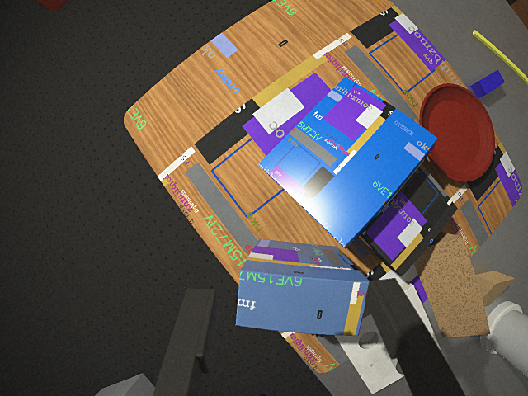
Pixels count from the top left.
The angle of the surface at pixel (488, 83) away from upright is 90°.
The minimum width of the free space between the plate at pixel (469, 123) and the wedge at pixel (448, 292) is 68 mm.
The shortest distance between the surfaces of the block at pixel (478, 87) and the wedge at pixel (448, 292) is 208 mm.
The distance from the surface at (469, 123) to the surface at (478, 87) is 58 mm.
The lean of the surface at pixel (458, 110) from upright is 90°.
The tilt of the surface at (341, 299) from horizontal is 0°.
